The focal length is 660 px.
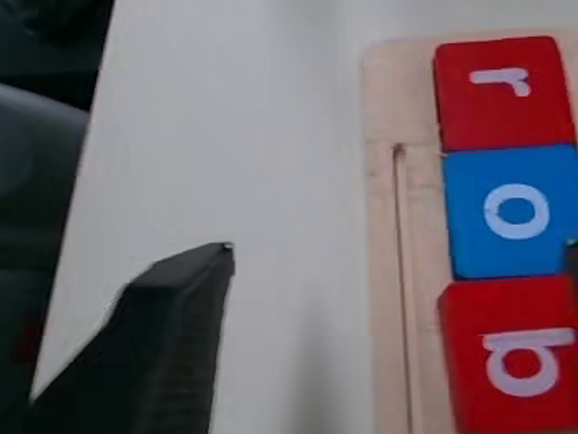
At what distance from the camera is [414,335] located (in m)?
0.151

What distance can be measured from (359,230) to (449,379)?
49 millimetres

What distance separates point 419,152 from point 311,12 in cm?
6.4

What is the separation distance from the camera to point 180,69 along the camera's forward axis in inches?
7.82

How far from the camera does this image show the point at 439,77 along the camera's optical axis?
157 mm

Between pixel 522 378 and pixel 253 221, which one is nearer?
pixel 522 378

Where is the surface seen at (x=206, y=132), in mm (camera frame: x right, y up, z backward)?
(-23, 24, -189)

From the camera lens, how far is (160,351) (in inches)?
2.75

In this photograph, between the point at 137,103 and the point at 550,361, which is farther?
the point at 137,103

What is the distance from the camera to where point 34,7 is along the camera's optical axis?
1069 millimetres

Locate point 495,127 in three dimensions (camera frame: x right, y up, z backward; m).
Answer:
(0.048, 0.021, -0.150)

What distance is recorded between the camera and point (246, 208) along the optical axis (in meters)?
0.178

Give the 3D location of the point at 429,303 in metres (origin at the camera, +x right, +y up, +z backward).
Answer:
(0.033, -0.020, -0.151)

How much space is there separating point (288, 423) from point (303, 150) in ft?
0.236

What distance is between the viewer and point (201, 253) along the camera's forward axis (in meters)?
0.109

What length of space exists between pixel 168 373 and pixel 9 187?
0.297 metres

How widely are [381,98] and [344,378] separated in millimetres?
73

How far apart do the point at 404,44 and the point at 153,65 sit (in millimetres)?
76

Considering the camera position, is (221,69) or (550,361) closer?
(550,361)

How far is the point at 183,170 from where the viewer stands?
185 millimetres

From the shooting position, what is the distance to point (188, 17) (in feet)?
0.673
